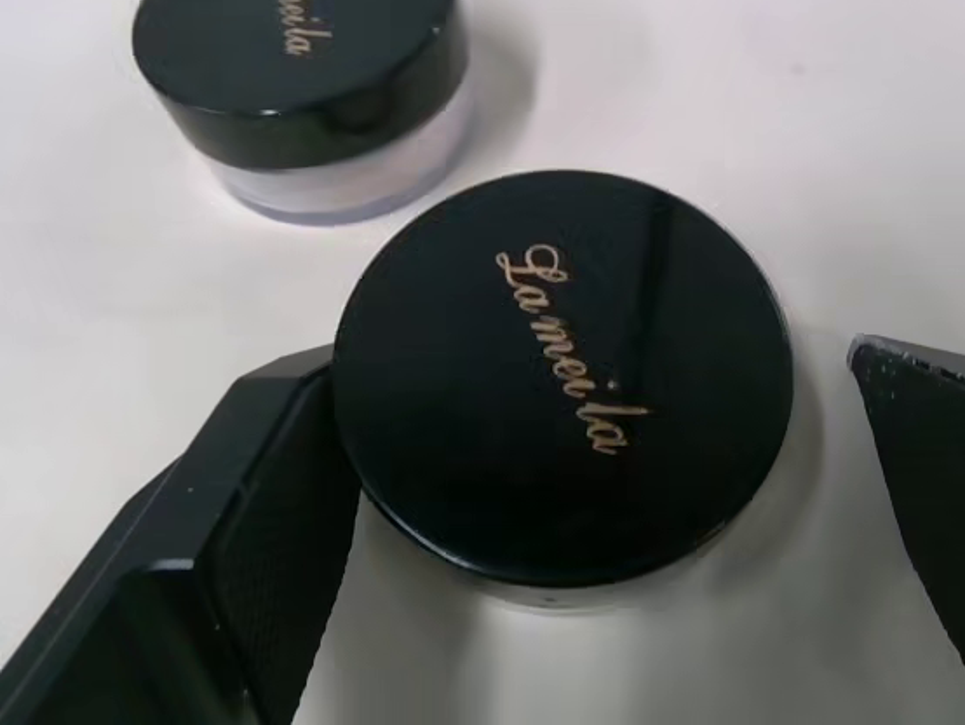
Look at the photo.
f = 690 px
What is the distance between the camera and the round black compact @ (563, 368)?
Roughly 7.7 centimetres from the viewpoint.
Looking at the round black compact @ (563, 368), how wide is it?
Close to 5.1 centimetres.
